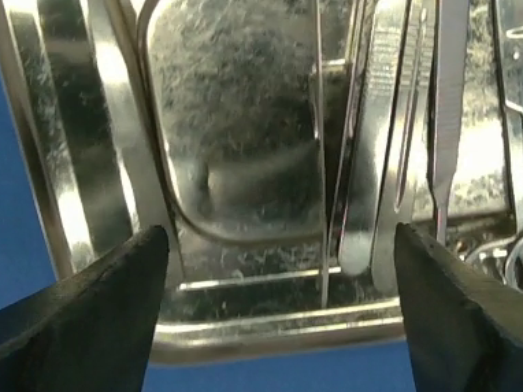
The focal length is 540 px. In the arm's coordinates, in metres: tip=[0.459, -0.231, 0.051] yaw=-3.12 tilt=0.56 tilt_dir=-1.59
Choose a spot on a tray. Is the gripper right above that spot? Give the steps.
Tray: pixel (28, 85)
Spot straight below the gripper: (283, 197)
Error right in the image ≈ -0.074 m
Error up in the image ≈ 0.038 m
Image right, in the arm's axes = (cos(yaw), sin(yaw)) = (cos(-3.12), sin(-3.12)) = (-1.000, -0.022)
Image up, in the arm's axes = (-sin(yaw), cos(yaw)) = (0.022, -1.000)
Move = error right × image right + error up × image up = -0.074 × (-1.000, -0.022) + 0.038 × (0.022, -1.000) = (0.075, -0.036) m
New position = tip + move = (0.459, -0.231) + (0.075, -0.036) = (0.534, -0.267) m
Distance to move = √(0.075² + (-0.036)²) = 0.083 m
Lined up (within 0.02 m)? 0.083 ≥ 0.02, so no
